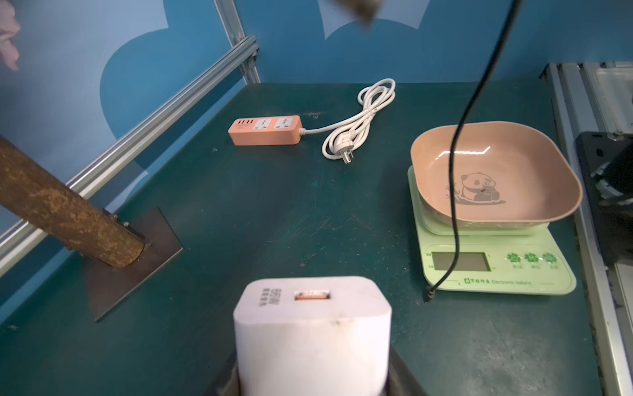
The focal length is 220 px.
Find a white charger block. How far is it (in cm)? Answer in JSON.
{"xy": [313, 326], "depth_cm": 6.3}
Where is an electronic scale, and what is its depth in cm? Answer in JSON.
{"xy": [508, 260], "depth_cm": 22.8}
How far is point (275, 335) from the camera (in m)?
0.06
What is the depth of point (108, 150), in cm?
41.4
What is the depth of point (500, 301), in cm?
22.5
